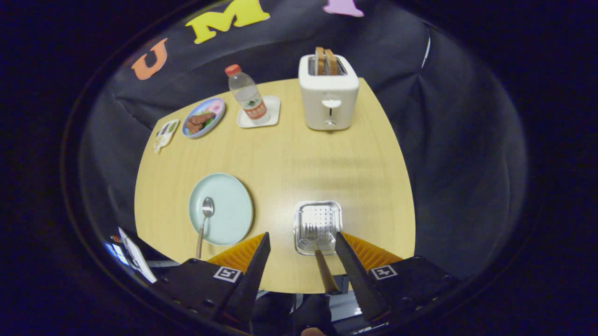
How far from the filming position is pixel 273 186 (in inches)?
13.69

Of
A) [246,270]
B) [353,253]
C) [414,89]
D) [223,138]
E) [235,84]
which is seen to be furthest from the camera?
[414,89]

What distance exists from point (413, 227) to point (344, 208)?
19.9 cm

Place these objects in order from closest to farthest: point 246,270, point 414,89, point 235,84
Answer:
point 246,270 → point 235,84 → point 414,89

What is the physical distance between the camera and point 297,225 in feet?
0.999

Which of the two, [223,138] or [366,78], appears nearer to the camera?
[223,138]

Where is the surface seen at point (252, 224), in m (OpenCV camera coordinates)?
(-0.119, 0.145, 0.319)

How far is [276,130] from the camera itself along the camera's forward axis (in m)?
0.404

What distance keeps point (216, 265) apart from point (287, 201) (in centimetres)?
26.9

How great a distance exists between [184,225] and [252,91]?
0.478 metres

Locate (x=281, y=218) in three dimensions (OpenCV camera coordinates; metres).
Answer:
(-0.048, 0.122, 0.319)

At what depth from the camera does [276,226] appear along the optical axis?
31.3 cm

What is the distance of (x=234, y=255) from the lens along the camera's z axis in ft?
0.288

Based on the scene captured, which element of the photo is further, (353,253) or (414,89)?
(414,89)

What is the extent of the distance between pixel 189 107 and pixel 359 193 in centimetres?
84.2

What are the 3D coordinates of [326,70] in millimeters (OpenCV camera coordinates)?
(51, -256, 259)

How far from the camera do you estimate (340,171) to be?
0.345 meters

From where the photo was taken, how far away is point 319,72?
10.56 inches

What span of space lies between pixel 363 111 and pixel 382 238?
0.411 m

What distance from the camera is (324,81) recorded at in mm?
239

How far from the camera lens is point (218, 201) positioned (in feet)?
1.111

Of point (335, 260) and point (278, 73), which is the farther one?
point (278, 73)

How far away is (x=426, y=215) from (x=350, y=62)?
78.2 cm
